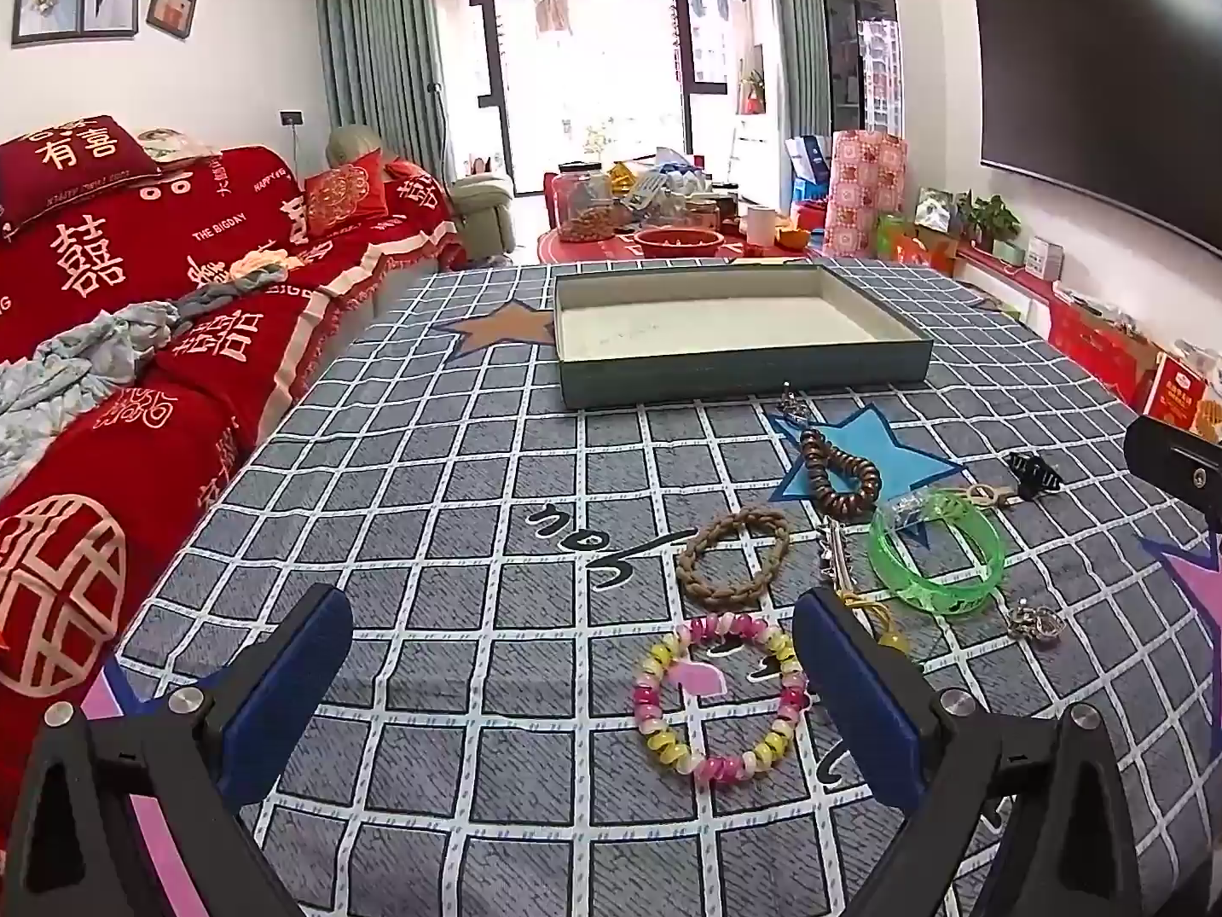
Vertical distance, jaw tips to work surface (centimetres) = 7.5
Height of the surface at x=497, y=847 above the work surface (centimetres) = 0.0
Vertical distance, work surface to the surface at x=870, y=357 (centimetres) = 2.6
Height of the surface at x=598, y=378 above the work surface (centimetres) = 2.3
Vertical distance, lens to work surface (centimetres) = 17.4
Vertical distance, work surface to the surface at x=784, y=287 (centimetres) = 1.6
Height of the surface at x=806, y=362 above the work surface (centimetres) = 2.5
